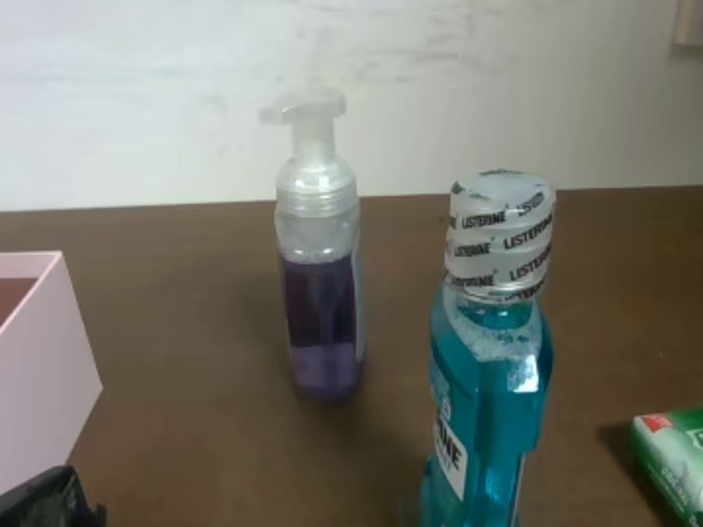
Prompt: Going left to right through the image, is the purple pump bottle at pixel column 320, row 210 the first of the blue mouthwash bottle at pixel column 488, row 326 and the purple pump bottle at pixel column 320, row 210 you would count?
1: no
2: yes
Response: 2

Prompt: A time-of-flight sensor at the camera times light round trips. Which gives the shorter round trip: the blue mouthwash bottle at pixel column 488, row 326 or the green packet at pixel column 698, row 445?
1: the green packet
2: the blue mouthwash bottle
Response: 2

Prompt: Towing the blue mouthwash bottle at pixel column 488, row 326 and the green packet at pixel column 698, row 445 away from the lens together, is the green packet at pixel column 698, row 445 the trailing one?
1: no
2: yes
Response: 1

Prompt: If the purple pump bottle at pixel column 320, row 210 and the blue mouthwash bottle at pixel column 488, row 326 got mixed up and traded places, where would the purple pump bottle at pixel column 320, row 210 sit relative to the blue mouthwash bottle at pixel column 488, row 326 afterward, right or left?
1: left
2: right
Response: 2

